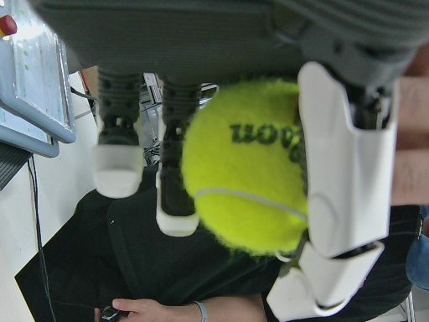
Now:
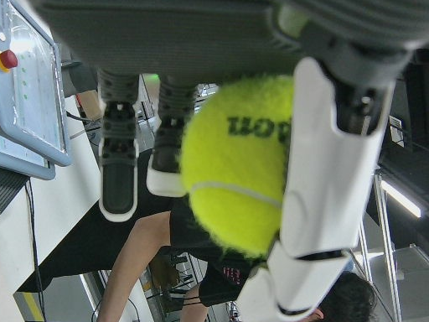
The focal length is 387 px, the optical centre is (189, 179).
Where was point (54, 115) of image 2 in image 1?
[58, 89]
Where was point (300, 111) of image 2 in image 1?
moved
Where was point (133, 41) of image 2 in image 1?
on the gripper
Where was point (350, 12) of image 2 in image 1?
on the gripper
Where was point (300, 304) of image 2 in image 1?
moved
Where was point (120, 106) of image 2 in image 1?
moved
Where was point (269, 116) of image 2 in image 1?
moved
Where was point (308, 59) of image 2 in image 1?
on the gripper
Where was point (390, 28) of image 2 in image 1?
on the gripper
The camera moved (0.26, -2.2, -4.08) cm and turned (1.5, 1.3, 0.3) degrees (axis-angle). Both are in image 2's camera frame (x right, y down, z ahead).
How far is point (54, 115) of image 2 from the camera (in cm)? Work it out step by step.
Match in image 1: (58, 89)
Lens distortion: small
Corrected for the turn = (58, 89) rotated by (-1.5, -1.3, -0.3) degrees = (48, 100)
Disparity in y = 100 - 115 = -15 px
Pixels from centre = 100 - 179 = -79 px
Depth = (focal length * move down - pixels from centre * move ahead) / disparity = (387 * (-2.2) - (-79) * (-4.08)) / (-15) = (-851.4 - 322.32) / (-15) = -1173.72 / (-15) = 78.2 cm
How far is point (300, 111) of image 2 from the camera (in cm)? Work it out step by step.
Match in image 1: it moved, so can't triangulate
Depth: about 8.3 cm
